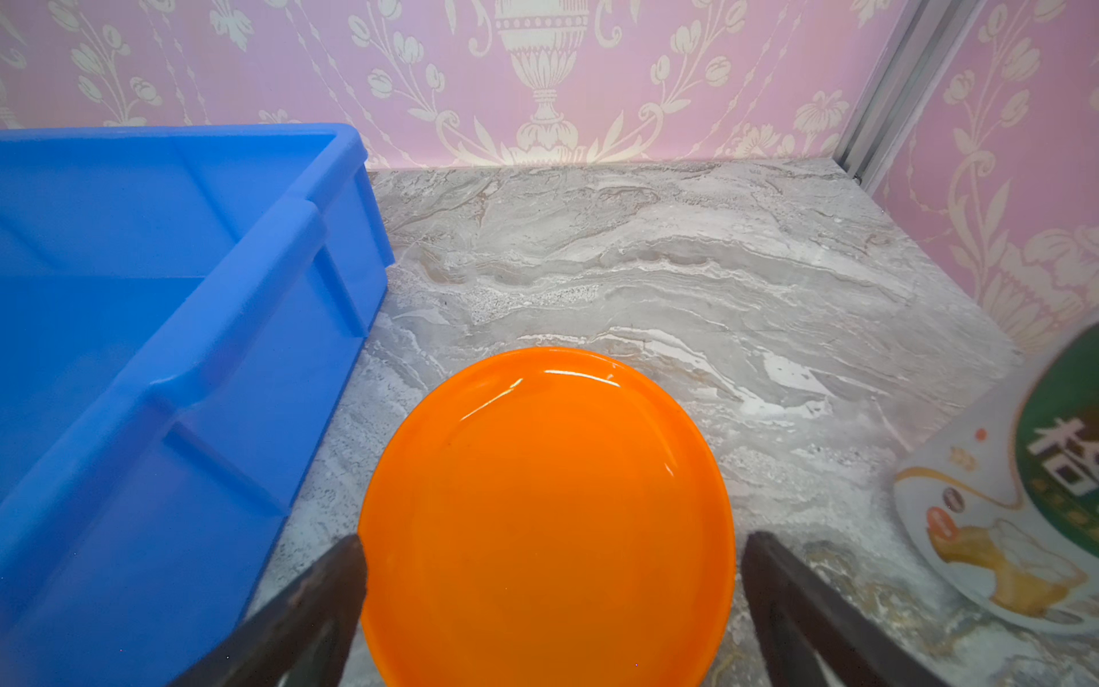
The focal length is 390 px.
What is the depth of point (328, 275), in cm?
18.9
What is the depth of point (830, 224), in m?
0.31
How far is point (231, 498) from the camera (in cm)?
14.0
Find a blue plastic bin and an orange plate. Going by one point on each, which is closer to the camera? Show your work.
Blue plastic bin: at (196, 253), depth ≈ 26.7 cm
Orange plate: at (547, 521), depth ≈ 16.4 cm
Comparison: 16.4 < 26.7
Closer to the camera: orange plate
